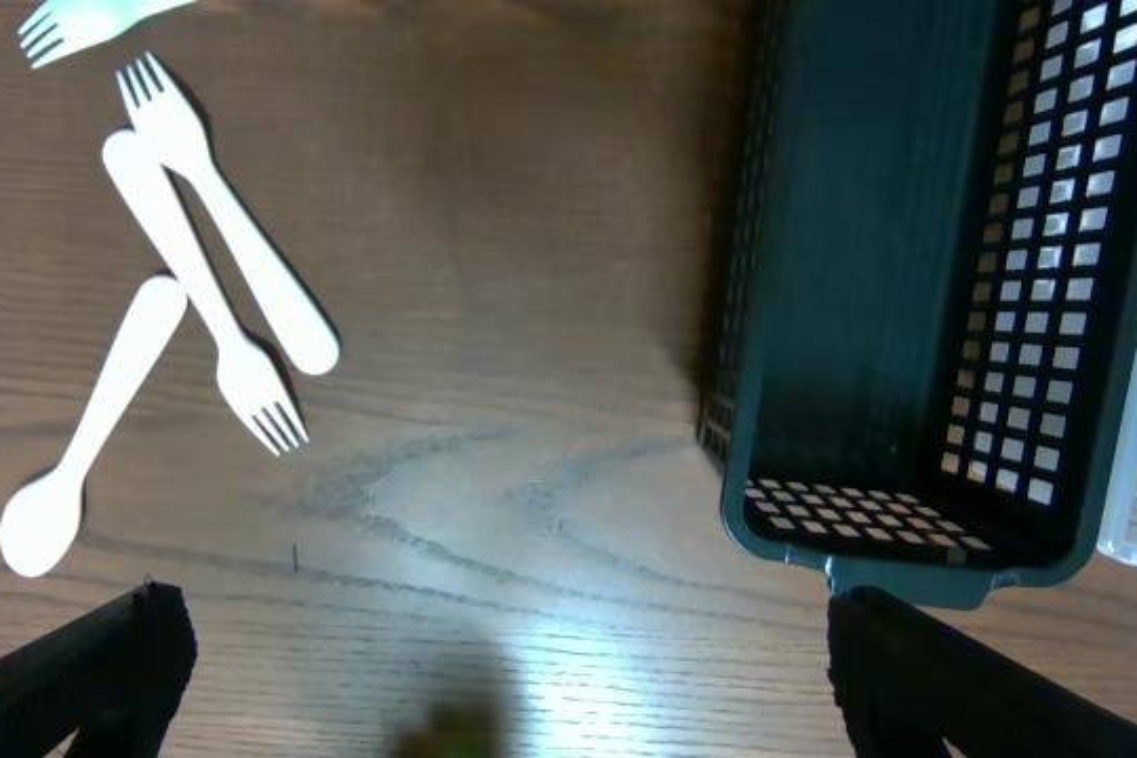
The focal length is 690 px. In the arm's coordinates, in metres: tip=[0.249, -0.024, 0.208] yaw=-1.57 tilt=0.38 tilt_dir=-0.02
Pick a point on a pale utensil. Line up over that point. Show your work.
Pale utensil: at (165, 118)
Where the gripper would land: (494, 416)
Offset right in the image ≈ -0.148 m
Offset up in the image ≈ 0.132 m
Image right, in the arm's axes = (cos(yaw), sin(yaw)) = (cos(-1.57), sin(-1.57)) = (0.001, -1.000)
Image up, in the arm's axes = (-sin(yaw), cos(yaw)) = (1.000, 0.001)
Move = offset right × image right + offset up × image up = -0.148 × (0.001, -1.000) + 0.132 × (1.000, 0.001) = (0.132, 0.148) m
Target = tip + move = (0.249, -0.024) + (0.132, 0.148) = (0.381, 0.124) m
Distance to move = √(0.132² + 0.148²) = 0.198 m
Already lined up (within 0.02 m)? 0.198 ≥ 0.02, so no
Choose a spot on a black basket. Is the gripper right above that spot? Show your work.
Black basket: at (954, 180)
Where the gripper would land: (494, 416)
Offset right in the image ≈ 0.203 m
Offset up in the image ≈ 0.108 m
Image right, in the arm's axes = (cos(yaw), sin(yaw)) = (cos(-1.57), sin(-1.57)) = (0.001, -1.000)
Image up, in the arm's axes = (-sin(yaw), cos(yaw)) = (1.000, 0.001)
Move = offset right × image right + offset up × image up = 0.203 × (0.001, -1.000) + 0.108 × (1.000, 0.001) = (0.108, -0.203) m
Target = tip + move = (0.249, -0.024) + (0.108, -0.203) = (0.357, -0.227) m
Distance to move = √(0.108² + (-0.203)²) = 0.230 m
Lined up (within 0.02 m)? 0.230 ≥ 0.02, so no
